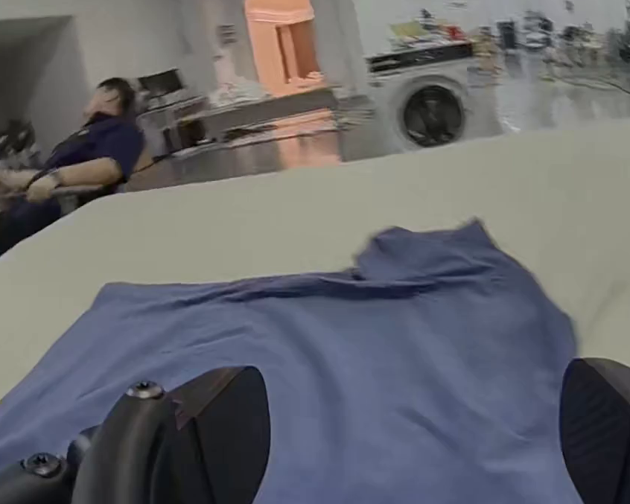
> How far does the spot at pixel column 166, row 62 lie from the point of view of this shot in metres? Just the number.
6.47
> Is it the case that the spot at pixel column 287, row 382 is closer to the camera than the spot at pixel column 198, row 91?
yes
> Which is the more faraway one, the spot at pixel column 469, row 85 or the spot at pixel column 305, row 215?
spot at pixel column 469, row 85
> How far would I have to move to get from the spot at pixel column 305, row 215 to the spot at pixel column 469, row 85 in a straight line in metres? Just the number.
1.56
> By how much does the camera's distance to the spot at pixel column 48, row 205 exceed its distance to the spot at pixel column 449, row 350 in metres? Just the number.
1.04
